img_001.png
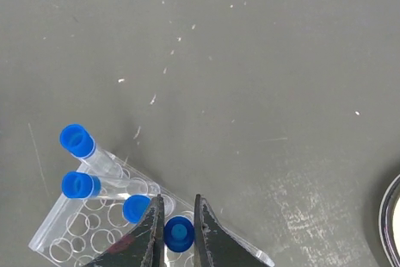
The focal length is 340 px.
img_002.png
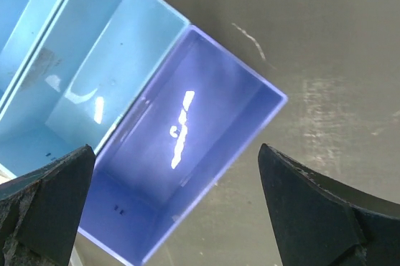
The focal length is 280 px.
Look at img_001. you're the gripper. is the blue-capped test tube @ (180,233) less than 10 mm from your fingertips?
no
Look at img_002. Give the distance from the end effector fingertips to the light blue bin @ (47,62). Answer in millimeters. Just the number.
124
